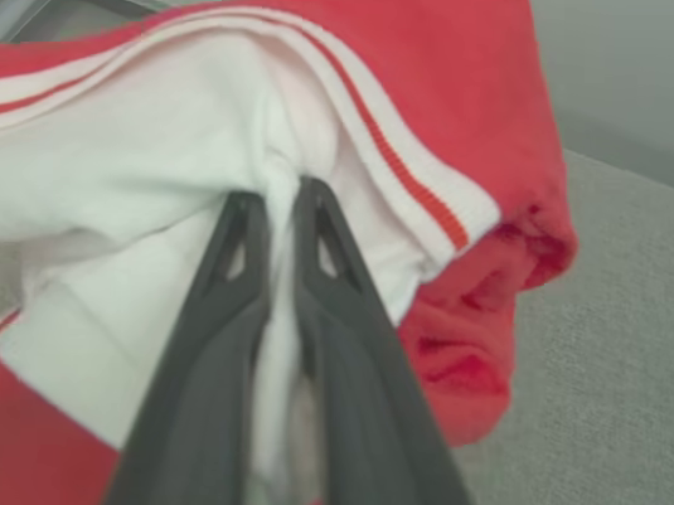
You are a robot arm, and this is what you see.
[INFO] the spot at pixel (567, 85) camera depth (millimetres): 682
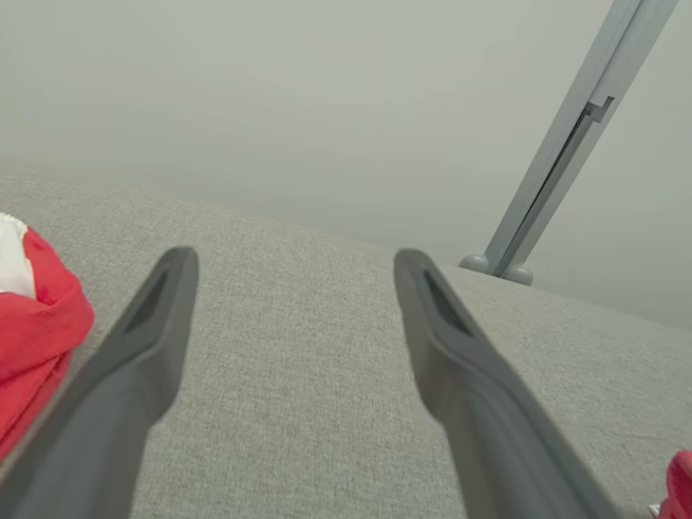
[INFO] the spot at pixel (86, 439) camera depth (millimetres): 64
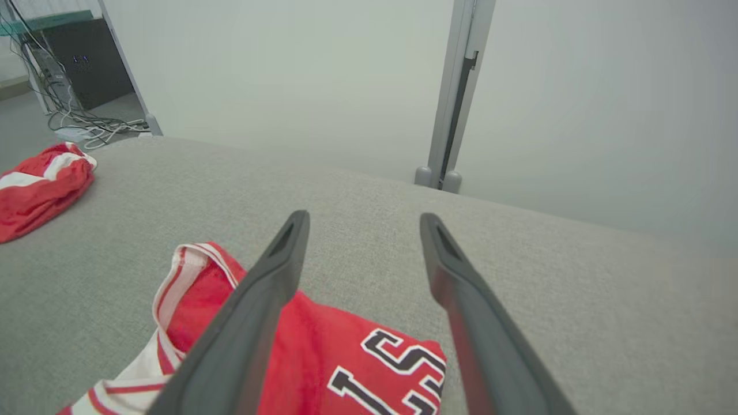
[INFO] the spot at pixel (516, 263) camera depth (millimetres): 292
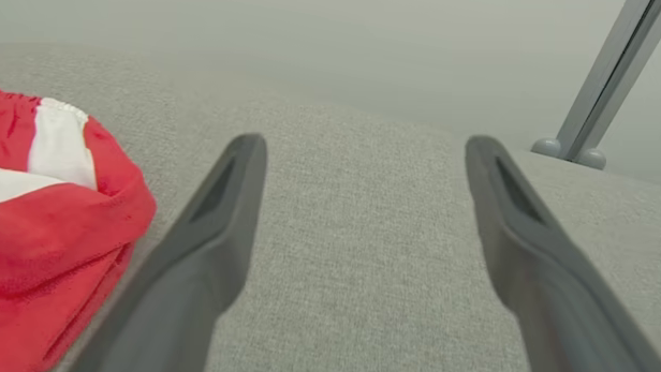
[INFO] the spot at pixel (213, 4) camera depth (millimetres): 717
